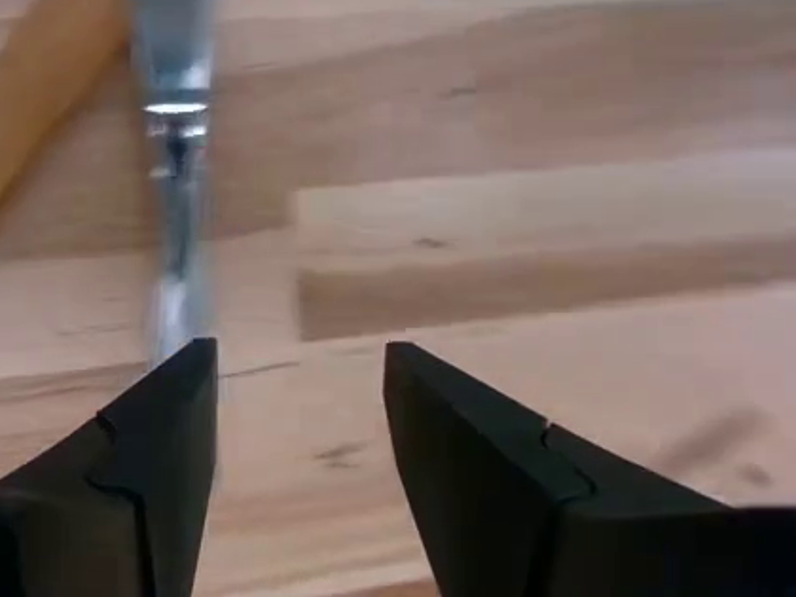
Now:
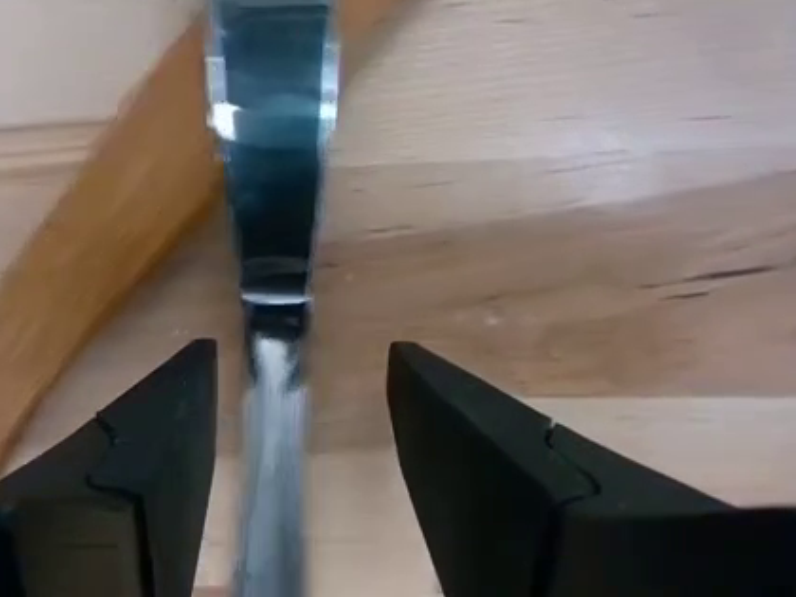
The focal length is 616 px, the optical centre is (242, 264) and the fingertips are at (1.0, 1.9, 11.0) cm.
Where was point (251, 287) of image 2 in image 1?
[161, 104]
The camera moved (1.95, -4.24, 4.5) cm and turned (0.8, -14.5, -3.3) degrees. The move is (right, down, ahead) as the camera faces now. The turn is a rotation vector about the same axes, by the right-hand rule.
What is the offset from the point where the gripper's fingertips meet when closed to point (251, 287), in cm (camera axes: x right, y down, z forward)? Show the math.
Match in image 1: (161, 104)
Lens distortion: small
Corrected for the turn = (161, 104) rotated by (-0.8, 14.5, 3.3) degrees = (327, 113)
Shift in y = 113 - 287 = -174 px
Pixels from centre = 113 - 264 = -151 px
Depth = (focal length · move down - pixels from centre · move ahead) / shift = (616 · (-4.24) - (-151) · 4.5) / (-174) = (-2611.84 - (-679.5)) / (-174) = -1932.34 / (-174) = 11.1 cm
Right of the camera = (x - centre x) · depth / focal length = (251 - 242) · 11.1 / 616 = 0.2 cm
Down from the camera = (y - centre y) · depth / focal length = (287 - 264) · 11.1 / 616 = 0.4 cm
From the fingertips = (right, down, depth) - fingertips = (0.2, 0.4, 11.1) - (1.0, 1.9, 11.0) = (-0.8, -1.5, 0.1) cm
Between the fingers? maybe
